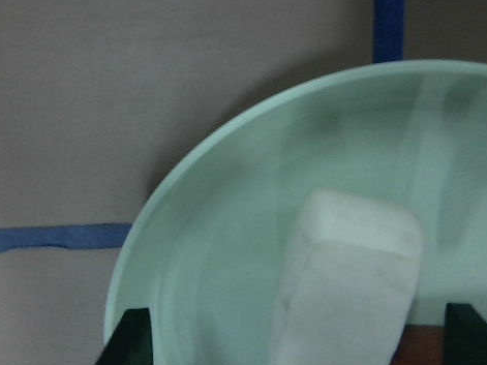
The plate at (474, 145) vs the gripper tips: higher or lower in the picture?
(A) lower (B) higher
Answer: (B) higher
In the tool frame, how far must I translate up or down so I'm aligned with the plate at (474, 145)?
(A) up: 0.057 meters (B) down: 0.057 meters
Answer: (A) up: 0.057 meters
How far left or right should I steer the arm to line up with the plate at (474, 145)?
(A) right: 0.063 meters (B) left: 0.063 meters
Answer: (A) right: 0.063 meters
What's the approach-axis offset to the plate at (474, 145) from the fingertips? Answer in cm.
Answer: 1.3 centimeters
